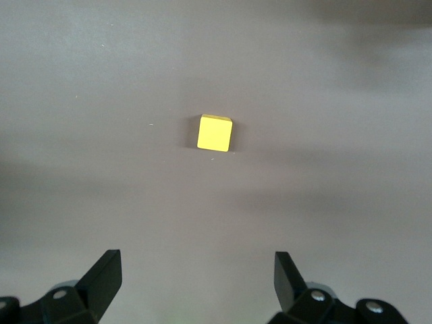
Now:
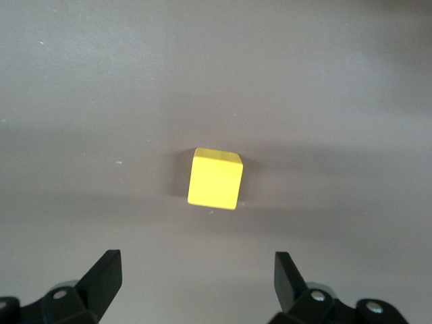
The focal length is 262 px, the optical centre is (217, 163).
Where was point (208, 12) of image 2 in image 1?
[210, 24]
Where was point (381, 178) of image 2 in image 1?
[328, 135]
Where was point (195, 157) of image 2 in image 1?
[202, 118]
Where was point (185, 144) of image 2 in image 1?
[195, 112]
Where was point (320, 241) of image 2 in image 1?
[287, 180]
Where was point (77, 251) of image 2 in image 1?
[122, 187]
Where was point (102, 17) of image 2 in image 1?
[141, 28]
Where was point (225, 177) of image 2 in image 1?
[221, 130]
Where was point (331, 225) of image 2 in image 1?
[295, 169]
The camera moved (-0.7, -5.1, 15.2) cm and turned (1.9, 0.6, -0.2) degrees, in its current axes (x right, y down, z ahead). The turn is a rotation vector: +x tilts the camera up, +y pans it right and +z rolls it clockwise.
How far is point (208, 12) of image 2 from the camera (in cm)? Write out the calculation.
Same point in image 1: (210, 24)
Lens distortion: small
Corrected for the turn = (210, 24) rotated by (-1.9, -0.6, 0.2) degrees = (208, 35)
Parallax in y = 35 - 12 = 23 px
Pixels from centre = 35 - 163 = -128 px
Depth = (focal length * move down - pixels from centre * move ahead) / parallax = (262 * (-5.1) - (-128) * 15.2) / 23 = (-1336.2 - (-1945.6)) / 23 = 609.4 / 23 = 26.5 cm
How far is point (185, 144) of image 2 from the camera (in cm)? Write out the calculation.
Same point in image 1: (195, 112)
Lens distortion: small
Corrected for the turn = (195, 112) rotated by (-1.9, -0.6, 0.2) degrees = (193, 121)
Parallax in y = 121 - 144 = -23 px
Pixels from centre = 121 - 163 = -42 px
Depth = (focal length * move down - pixels from centre * move ahead) / parallax = (262 * (-5.1) - (-42) * 15.2) / (-23) = (-1336.2 - (-638.4)) / (-23) = -697.8 / (-23) = 30.3 cm
